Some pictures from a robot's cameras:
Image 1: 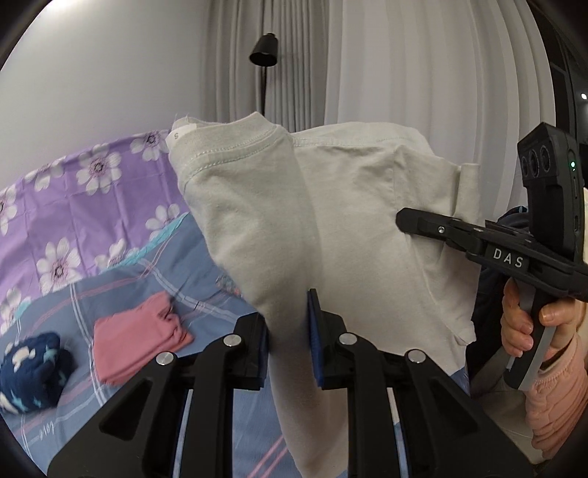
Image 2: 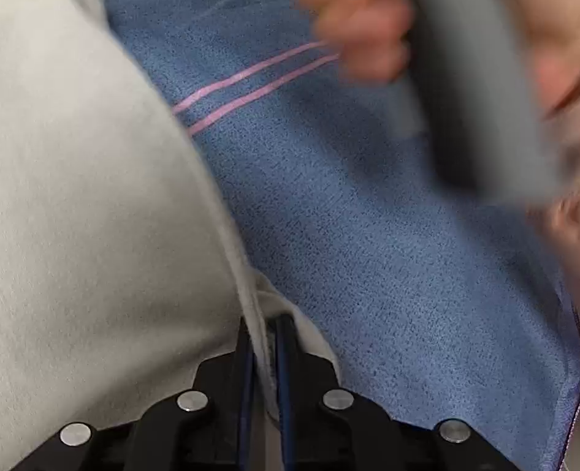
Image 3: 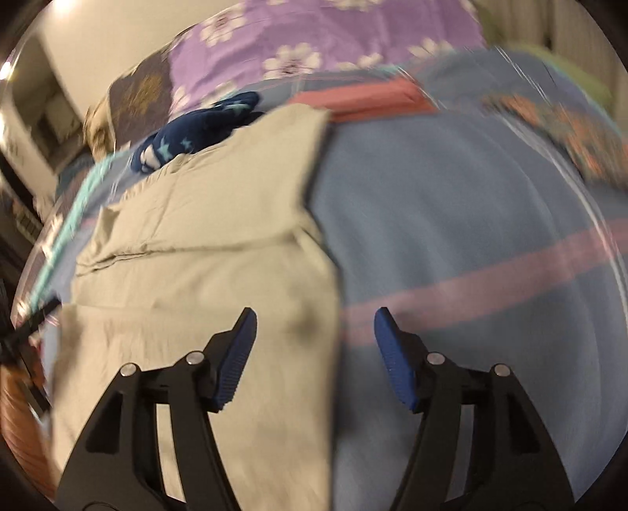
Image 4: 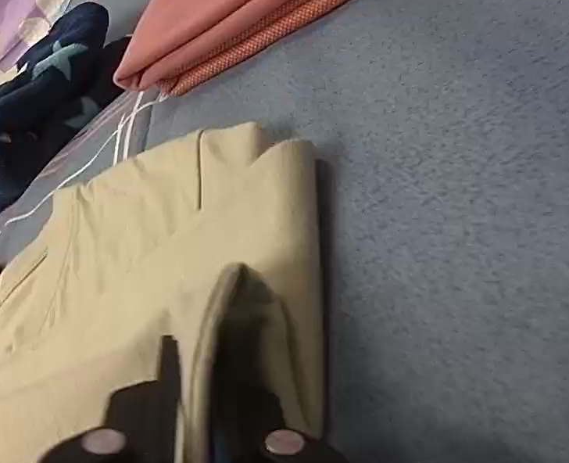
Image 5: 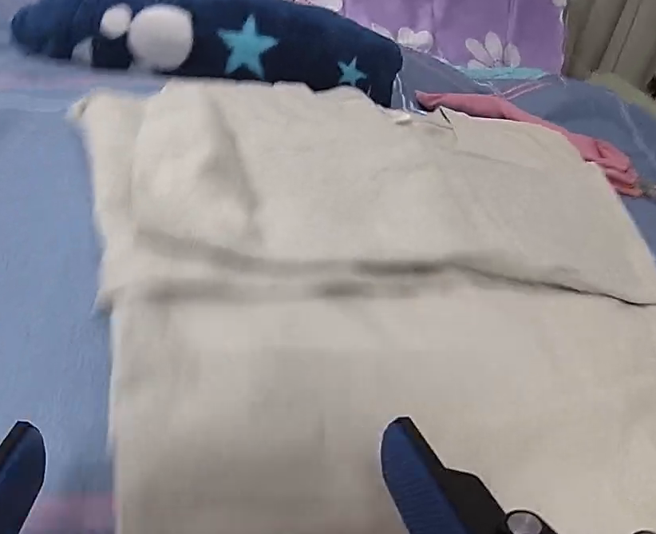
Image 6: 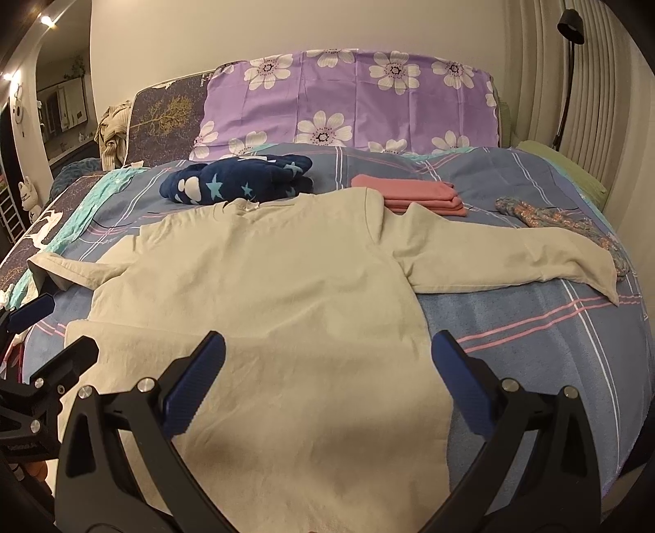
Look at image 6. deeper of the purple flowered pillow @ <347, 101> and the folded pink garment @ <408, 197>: The purple flowered pillow
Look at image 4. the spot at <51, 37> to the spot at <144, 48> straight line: 24.9 centimeters
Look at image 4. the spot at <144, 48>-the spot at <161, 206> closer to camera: The spot at <161, 206>
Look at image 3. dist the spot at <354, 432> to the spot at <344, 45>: 106.6 centimeters
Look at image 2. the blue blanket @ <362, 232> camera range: 16.7 centimeters
